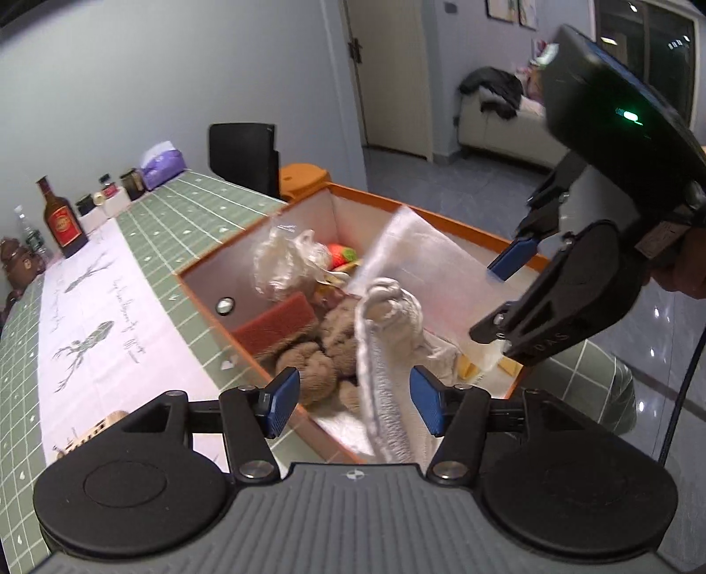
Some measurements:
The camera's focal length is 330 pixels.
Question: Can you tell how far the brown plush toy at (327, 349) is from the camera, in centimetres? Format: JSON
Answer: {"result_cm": 25.5}

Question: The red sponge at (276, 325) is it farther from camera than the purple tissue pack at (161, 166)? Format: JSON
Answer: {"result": false}

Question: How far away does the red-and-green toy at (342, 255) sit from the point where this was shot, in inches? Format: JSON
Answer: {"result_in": 15.4}

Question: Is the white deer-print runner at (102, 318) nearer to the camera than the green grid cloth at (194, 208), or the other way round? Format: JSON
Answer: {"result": "white deer-print runner"}

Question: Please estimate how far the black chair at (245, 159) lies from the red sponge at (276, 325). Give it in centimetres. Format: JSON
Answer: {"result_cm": 65.9}

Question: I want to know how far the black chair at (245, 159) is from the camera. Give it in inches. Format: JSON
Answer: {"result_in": 29.7}

